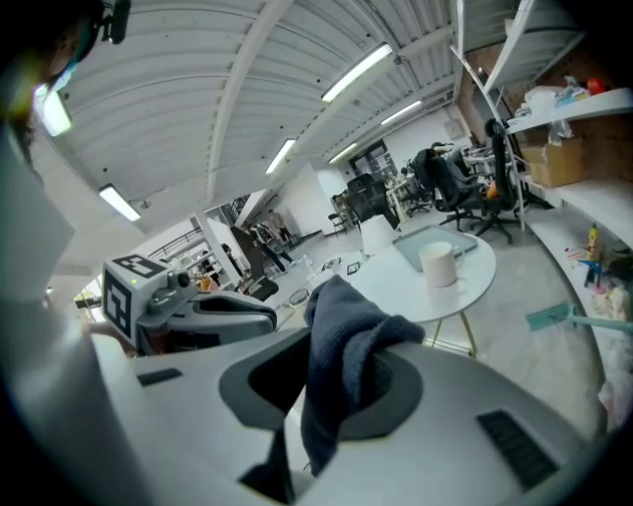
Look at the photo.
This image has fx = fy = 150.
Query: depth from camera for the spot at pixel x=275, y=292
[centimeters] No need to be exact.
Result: 174 centimeters from the camera.
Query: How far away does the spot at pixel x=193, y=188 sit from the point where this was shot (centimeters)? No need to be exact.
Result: Around 267 centimeters.
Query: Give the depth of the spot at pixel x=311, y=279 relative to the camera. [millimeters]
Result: Estimated at 1492 millimeters.
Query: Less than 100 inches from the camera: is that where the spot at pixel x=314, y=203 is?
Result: no
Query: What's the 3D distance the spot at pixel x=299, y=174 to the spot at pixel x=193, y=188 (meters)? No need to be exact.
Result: About 3.13 meters, straight-line.
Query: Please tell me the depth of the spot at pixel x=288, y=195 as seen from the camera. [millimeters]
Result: It's about 5097 millimeters away.
